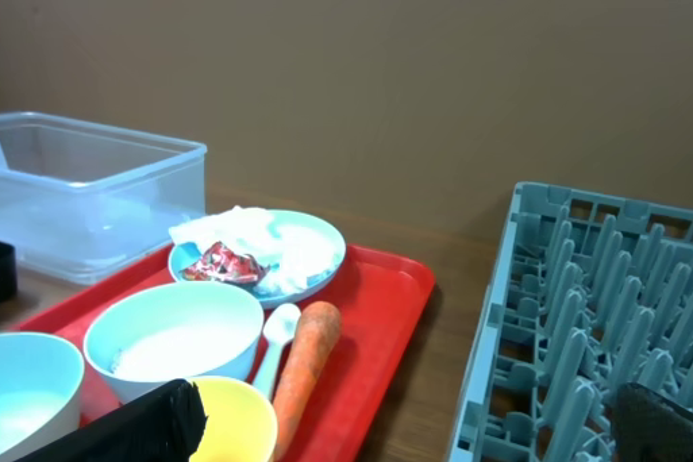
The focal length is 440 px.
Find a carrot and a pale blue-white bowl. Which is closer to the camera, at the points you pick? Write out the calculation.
Carrot: pixel (318, 331), depth ≈ 35.1 cm
Pale blue-white bowl: pixel (29, 362), depth ≈ 29.5 cm
Comparison: 29.5 < 35.1
Closer: pale blue-white bowl
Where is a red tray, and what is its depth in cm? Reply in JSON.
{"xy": [380, 288], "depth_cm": 48.3}
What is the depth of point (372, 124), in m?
0.609
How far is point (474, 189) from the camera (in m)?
0.604
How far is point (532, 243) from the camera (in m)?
0.594
